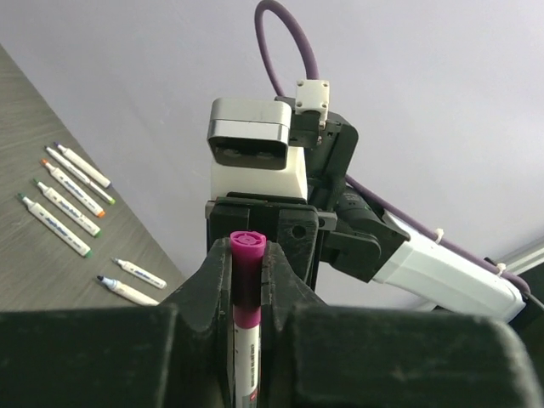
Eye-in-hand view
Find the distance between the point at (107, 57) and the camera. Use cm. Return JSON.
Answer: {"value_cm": 58.4}
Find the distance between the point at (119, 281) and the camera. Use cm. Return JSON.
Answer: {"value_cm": 47.8}
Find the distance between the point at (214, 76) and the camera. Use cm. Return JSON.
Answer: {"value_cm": 60.7}
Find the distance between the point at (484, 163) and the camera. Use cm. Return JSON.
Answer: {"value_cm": 67.6}
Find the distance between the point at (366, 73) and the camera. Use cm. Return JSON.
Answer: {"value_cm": 61.8}
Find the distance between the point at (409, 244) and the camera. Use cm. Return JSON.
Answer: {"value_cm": 32.9}
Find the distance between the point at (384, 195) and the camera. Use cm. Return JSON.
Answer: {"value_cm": 67.7}
